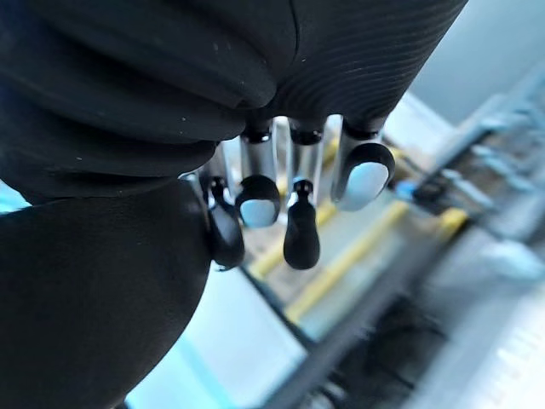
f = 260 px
The estimated width of the curved black plastic housing at (258, 200) is 2.0 cm.
Along the camera's viewing axis, the curved black plastic housing at (258, 200) is 11.3 cm out.
